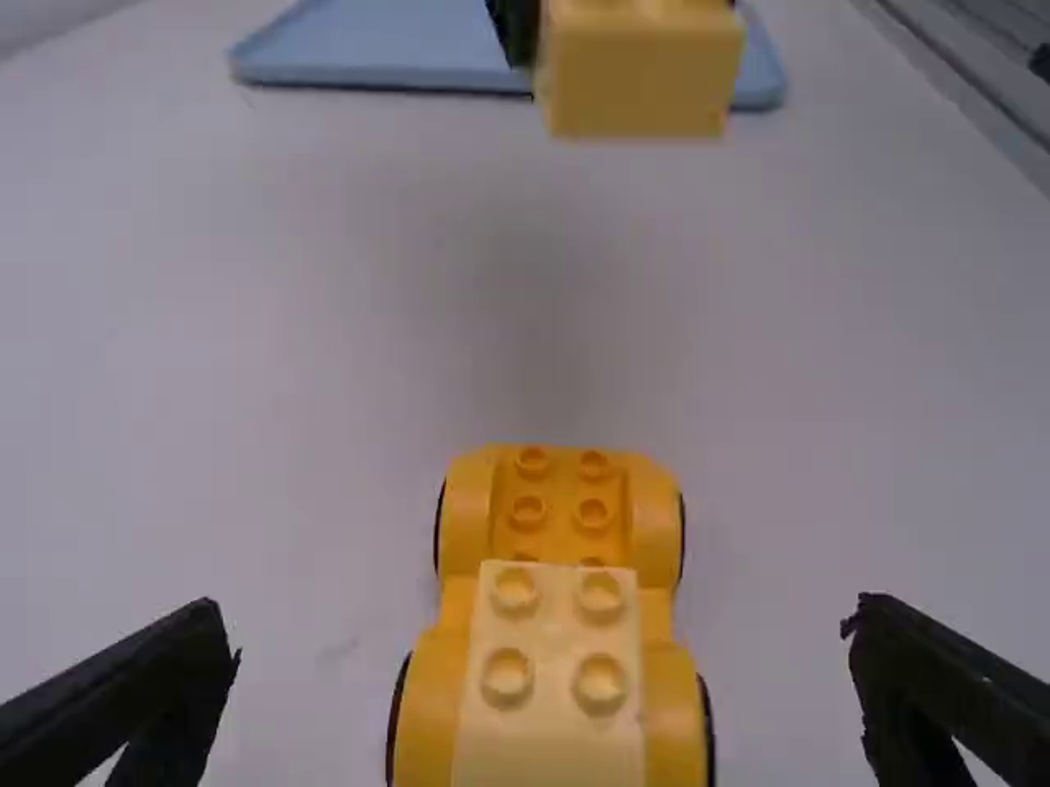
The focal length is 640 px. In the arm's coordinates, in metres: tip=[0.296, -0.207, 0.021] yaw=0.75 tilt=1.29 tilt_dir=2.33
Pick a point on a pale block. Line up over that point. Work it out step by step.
Pale block: at (553, 687)
Going straight down, the gripper lands at: (547, 695)
Gap right in the image: about 0.001 m
Gap up in the image: about 0.001 m
Image right, in the arm's axes = (cos(yaw), sin(yaw)) = (cos(0.75), sin(0.75)) = (0.732, 0.682)
Image up, in the arm's axes = (-sin(yaw), cos(yaw)) = (-0.682, 0.732)
Move = gap right * image right + gap up * image up = 0.001 * (0.732, 0.682) + 0.001 * (-0.682, 0.732) = (0.000, 0.001) m
Target = tip + move = (0.296, -0.207) + (0.000, 0.001) = (0.296, -0.206) m
Distance to move = sqrt(0.000^2 + 0.001^2) = 0.001 m
Lined up to begin with (within 0.02 m)? 0.001 < 0.02, so yes
